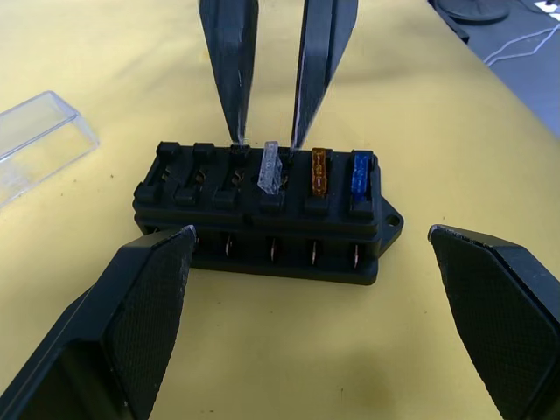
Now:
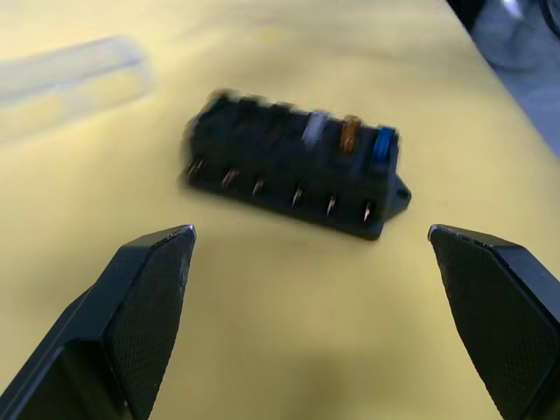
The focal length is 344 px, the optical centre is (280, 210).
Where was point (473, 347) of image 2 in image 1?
on the gripper
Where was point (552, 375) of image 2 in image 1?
on the gripper
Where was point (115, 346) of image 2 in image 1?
on the gripper
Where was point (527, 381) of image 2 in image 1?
on the gripper
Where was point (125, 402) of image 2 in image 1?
on the gripper
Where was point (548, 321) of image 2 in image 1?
on the gripper
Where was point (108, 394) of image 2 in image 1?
on the gripper
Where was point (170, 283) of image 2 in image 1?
on the gripper
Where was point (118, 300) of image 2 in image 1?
on the gripper
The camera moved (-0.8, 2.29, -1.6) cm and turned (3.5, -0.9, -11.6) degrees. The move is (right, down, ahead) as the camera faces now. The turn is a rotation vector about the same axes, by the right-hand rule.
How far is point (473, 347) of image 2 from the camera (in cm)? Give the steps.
In image 1: it moves with the camera, so can't triangulate
Depth by eye ≈ 8.1 cm
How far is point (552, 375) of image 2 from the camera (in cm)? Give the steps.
In image 1: it moves with the camera, so can't triangulate
Depth by eye ≈ 5.7 cm
